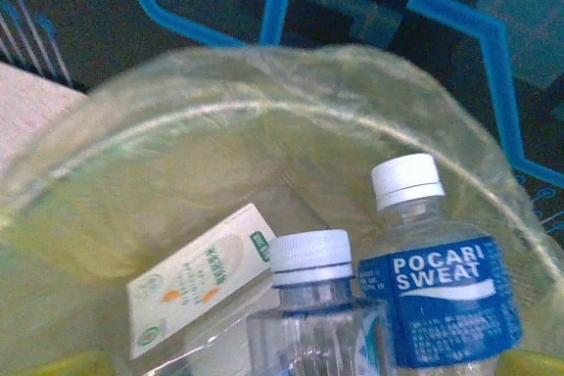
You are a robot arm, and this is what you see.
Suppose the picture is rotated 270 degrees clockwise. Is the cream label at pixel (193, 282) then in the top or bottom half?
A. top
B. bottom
B
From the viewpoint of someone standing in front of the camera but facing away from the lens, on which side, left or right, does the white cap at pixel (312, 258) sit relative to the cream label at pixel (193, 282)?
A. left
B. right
B
